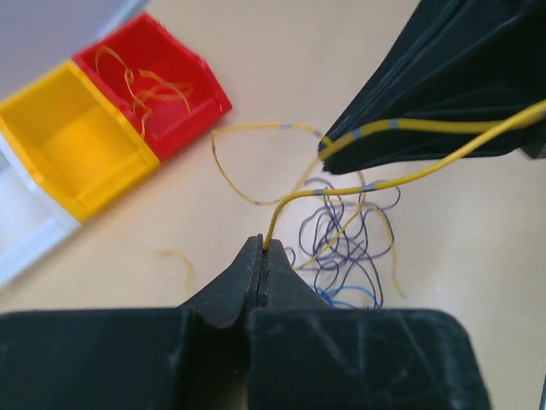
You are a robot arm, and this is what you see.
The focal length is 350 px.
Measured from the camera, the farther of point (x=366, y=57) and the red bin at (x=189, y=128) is point (x=366, y=57).
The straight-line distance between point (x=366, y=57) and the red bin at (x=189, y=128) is 28.9 centimeters.
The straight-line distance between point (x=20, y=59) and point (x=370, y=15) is 52.1 centimeters.
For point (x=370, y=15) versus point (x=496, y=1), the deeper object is point (x=370, y=15).
